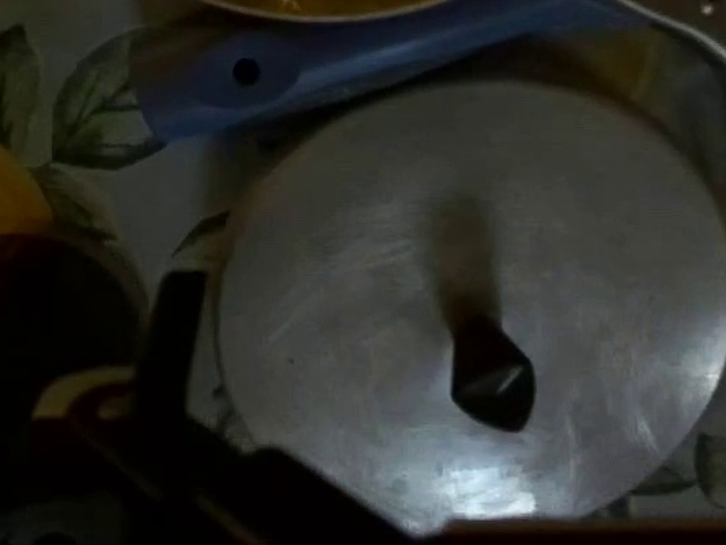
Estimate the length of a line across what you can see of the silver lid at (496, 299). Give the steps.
True size ≈ 14.9 cm
Edge pixels: (257, 180), (706, 405)
Size in pixels = sqrt((706 - 257)^2 + (405 - 180)^2) = 502 px
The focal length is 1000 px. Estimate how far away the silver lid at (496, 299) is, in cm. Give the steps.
Distance from the camera = focal length * true size / size in pixels = 1000 * 14.9 / 502 = 29.7 cm
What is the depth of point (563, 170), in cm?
27.0
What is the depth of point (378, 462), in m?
0.30
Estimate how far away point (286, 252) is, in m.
0.28
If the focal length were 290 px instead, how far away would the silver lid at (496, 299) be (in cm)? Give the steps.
Distance from the camera = focal length * true size / size in pixels = 290 * 14.9 / 502 = 8.6 cm
